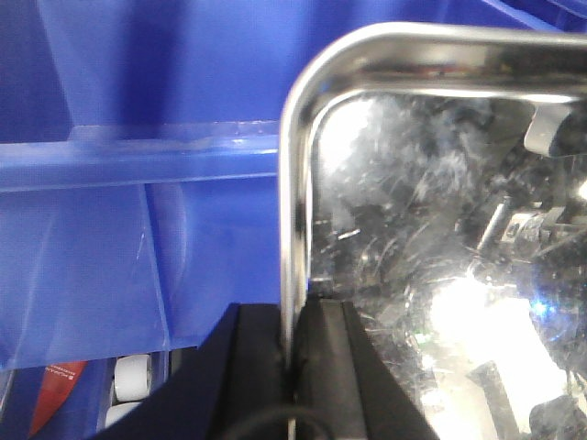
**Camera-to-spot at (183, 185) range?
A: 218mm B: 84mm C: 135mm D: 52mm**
A: 218mm

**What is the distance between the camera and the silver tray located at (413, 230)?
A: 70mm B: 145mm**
B: 145mm

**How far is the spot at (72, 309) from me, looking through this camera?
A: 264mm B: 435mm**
A: 264mm

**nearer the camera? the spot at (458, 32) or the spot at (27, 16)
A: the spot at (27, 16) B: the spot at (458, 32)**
B: the spot at (458, 32)

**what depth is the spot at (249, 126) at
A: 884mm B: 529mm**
B: 529mm

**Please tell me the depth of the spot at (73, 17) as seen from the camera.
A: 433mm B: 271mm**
A: 433mm

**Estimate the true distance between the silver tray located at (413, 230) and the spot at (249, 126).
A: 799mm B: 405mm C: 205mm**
B: 405mm

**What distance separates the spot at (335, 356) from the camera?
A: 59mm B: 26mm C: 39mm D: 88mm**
D: 88mm

